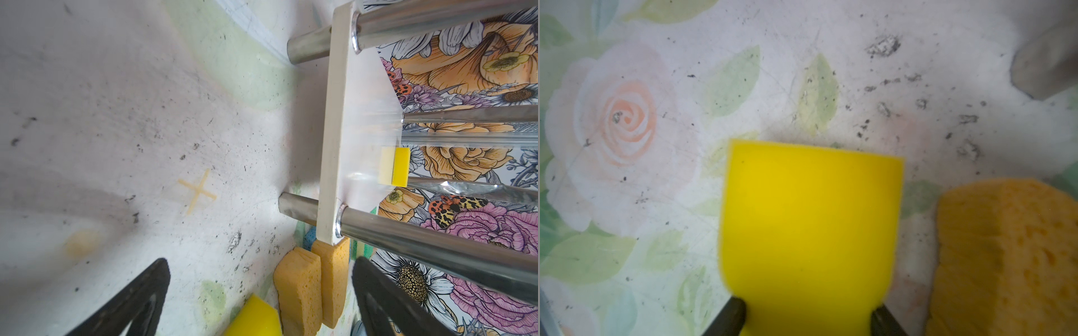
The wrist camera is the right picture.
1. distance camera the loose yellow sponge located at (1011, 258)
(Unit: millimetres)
63
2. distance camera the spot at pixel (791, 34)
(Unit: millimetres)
112
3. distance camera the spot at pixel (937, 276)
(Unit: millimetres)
88
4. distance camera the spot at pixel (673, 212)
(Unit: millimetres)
110
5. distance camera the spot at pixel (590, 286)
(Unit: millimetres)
111
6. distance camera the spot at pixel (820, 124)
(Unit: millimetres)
106
